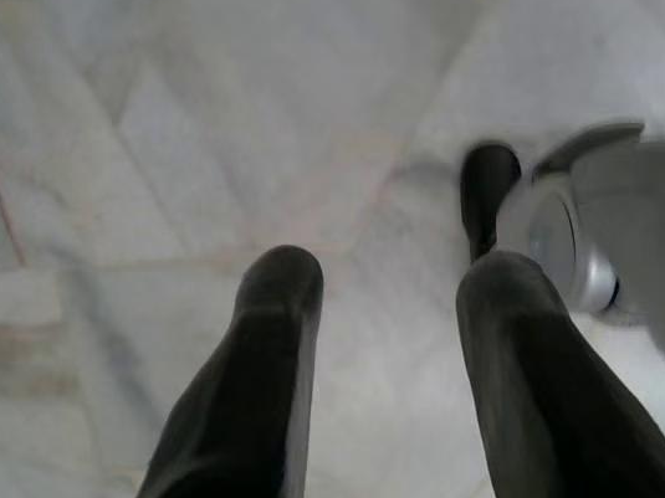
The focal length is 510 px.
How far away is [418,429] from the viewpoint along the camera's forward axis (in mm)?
669

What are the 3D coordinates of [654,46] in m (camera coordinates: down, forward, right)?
(-0.225, 0.548, 0.356)

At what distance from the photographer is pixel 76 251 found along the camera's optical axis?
27.42 inches

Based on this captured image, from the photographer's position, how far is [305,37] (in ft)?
1.961

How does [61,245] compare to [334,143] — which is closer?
[334,143]

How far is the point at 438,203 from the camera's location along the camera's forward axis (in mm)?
612

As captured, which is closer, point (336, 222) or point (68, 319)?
point (336, 222)

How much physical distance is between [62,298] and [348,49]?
1.671ft

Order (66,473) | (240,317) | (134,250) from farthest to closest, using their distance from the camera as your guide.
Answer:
1. (66,473)
2. (134,250)
3. (240,317)

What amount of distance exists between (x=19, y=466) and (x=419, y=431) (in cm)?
64.1

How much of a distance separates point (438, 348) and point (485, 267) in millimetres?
570

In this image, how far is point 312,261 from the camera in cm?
10.3

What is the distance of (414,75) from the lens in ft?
1.926

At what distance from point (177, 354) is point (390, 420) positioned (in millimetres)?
306

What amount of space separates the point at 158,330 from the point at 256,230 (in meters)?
0.202

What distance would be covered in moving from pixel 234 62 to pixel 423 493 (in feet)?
2.025

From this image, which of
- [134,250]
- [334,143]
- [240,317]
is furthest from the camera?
[134,250]

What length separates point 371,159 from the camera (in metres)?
0.613

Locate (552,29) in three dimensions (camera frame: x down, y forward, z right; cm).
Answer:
(-24.5, 55.8, 24.5)

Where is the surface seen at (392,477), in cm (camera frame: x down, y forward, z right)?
(31.7, 68.8, 8.3)

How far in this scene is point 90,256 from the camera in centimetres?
69.5

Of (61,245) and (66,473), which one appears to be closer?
(61,245)

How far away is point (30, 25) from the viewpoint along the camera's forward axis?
2.124 feet
